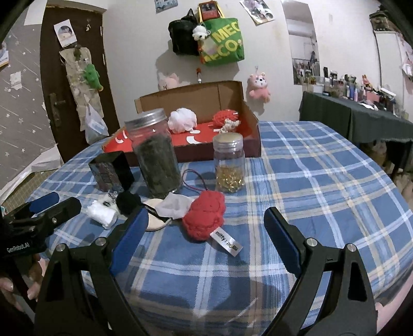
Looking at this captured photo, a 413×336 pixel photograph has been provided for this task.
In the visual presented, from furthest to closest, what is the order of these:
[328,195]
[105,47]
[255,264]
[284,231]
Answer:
1. [105,47]
2. [328,195]
3. [255,264]
4. [284,231]

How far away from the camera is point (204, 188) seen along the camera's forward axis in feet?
0.80

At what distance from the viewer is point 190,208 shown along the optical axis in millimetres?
182

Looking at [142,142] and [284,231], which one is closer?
[284,231]

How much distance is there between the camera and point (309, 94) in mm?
997

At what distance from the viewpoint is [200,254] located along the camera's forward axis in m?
0.15

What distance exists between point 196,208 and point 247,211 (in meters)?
0.07

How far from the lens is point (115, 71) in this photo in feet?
3.99

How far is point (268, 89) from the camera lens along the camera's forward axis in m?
1.16

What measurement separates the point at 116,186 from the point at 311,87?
4.864 ft

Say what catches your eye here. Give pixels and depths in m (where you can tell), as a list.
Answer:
- round puff (157,219): 0.184 m
- plaid table (323,165): 0.235 m
- red knit ball (205,216): 0.160 m
- white pouf (182,120): 0.452 m
- open box (247,121)
- grey cloth (175,205): 0.185 m

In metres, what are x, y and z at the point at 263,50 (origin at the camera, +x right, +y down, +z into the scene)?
(0.472, -0.928, 0.994)

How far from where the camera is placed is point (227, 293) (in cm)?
10.4

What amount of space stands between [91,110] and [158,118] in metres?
1.23

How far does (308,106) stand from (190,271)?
1.38m

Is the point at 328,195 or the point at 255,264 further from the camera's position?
the point at 328,195

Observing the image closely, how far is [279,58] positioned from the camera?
3.281 ft

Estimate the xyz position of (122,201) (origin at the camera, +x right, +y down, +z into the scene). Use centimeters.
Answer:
(-11.9, 5.2, 20.3)
